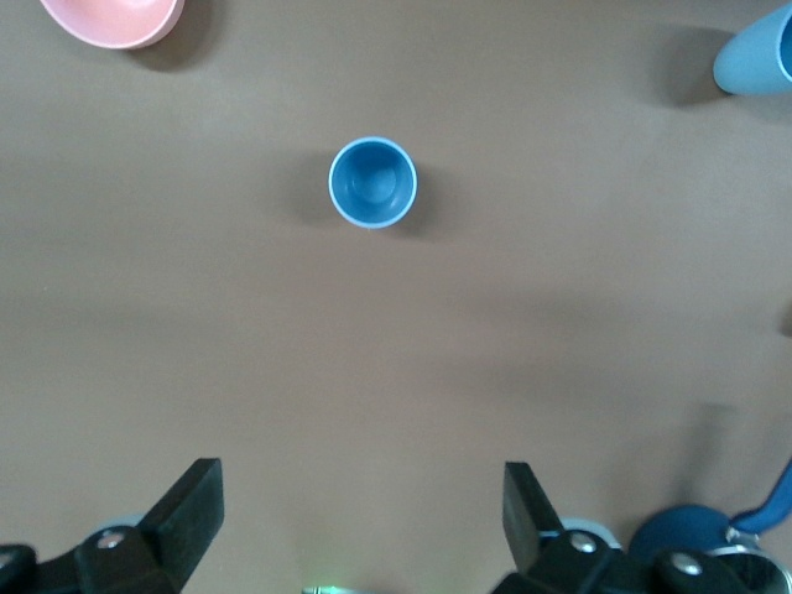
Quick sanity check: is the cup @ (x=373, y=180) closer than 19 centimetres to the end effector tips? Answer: No.
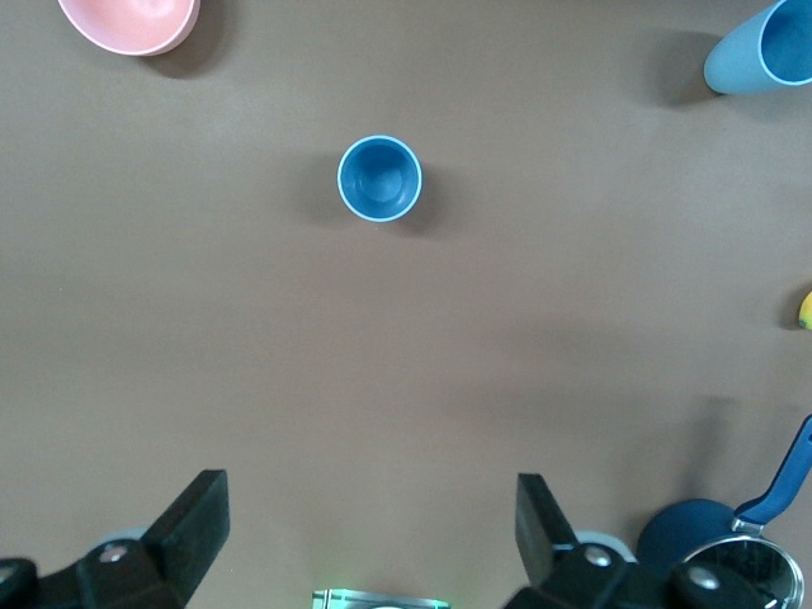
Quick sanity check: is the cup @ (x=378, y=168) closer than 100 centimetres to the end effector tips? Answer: Yes.
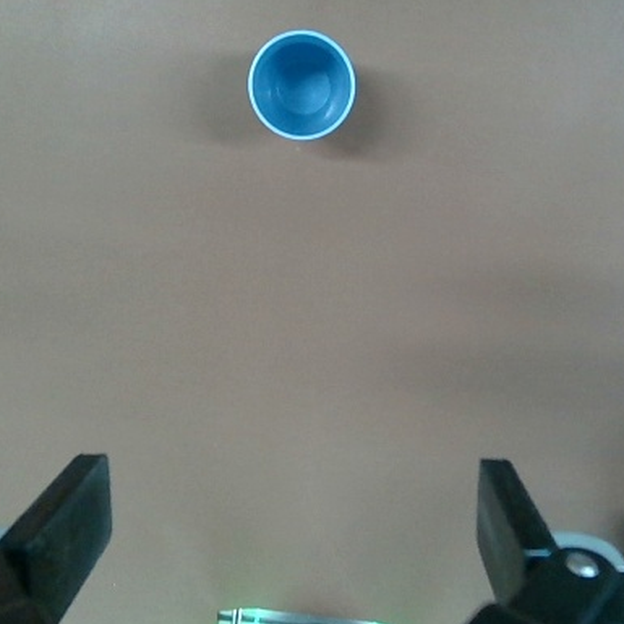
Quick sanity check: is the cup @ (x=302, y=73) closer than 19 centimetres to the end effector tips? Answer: No.
